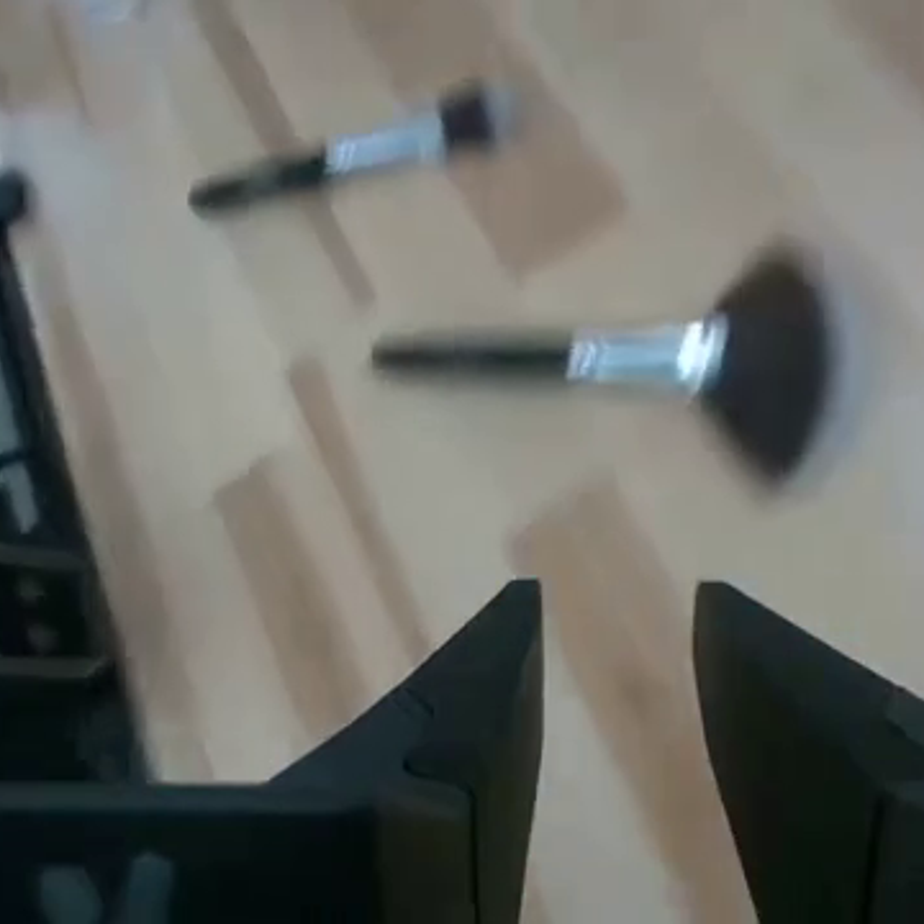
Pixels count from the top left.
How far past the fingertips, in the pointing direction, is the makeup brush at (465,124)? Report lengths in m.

0.217 m

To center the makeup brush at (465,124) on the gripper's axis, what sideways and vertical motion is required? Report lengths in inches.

1.4 in left, 2.6 in up

